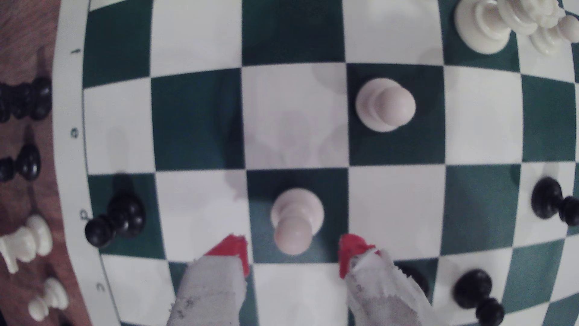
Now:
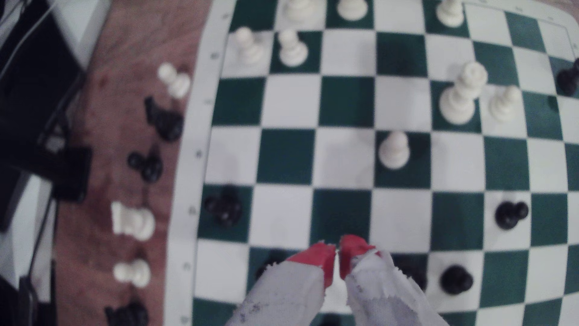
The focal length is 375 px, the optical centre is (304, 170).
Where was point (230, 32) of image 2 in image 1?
out of view
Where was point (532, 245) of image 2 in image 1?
[567, 235]
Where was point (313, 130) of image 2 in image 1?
[237, 70]
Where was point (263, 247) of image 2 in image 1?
[185, 260]
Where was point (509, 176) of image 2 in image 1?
[553, 139]
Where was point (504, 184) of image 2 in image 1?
[546, 152]
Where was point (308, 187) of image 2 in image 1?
[240, 168]
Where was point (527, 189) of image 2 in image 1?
[573, 159]
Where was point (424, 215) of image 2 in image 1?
[431, 204]
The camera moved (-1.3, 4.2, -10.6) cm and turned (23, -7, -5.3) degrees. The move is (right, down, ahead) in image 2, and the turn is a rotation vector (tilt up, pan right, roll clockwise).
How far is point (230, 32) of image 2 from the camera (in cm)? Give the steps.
Match in image 1: out of view, so can't triangulate
Estimated depth ≈ 27.0 cm
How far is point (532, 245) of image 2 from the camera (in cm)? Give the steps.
Match in image 1: (567, 235)
Lens distortion: too large to triangulate
Estimated depth ≈ 20.2 cm
